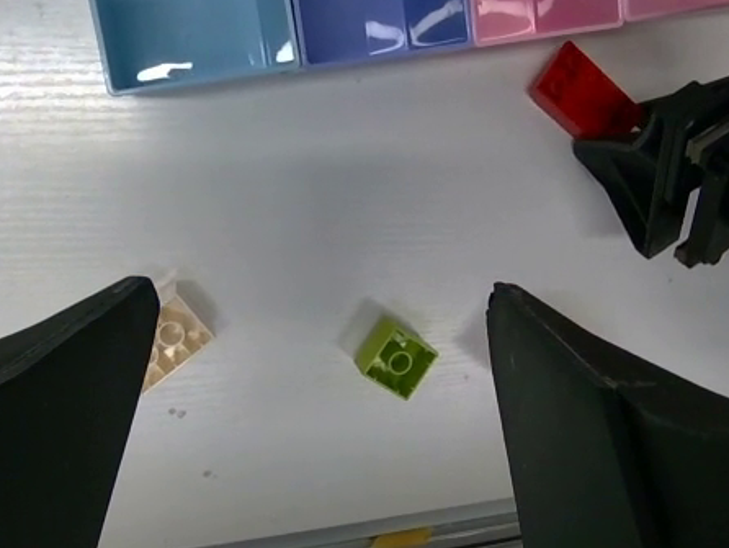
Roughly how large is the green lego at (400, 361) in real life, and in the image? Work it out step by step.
Actual size ≈ 3.6 cm
Edges: (367, 340), (423, 377)
Size in the image = √((423 - 367)² + (377 - 340)²) = 67 px
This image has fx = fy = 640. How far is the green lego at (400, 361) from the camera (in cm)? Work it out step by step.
Depth = focal length × actual size / size in the image = 640 × 3.6 / 67 = 34.4 cm
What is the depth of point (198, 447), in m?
0.349
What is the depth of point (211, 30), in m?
0.309
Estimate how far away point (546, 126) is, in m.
0.365
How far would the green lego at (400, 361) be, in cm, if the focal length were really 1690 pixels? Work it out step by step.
Depth = focal length × actual size / size in the image = 1690 × 3.6 / 67 = 90.8 cm
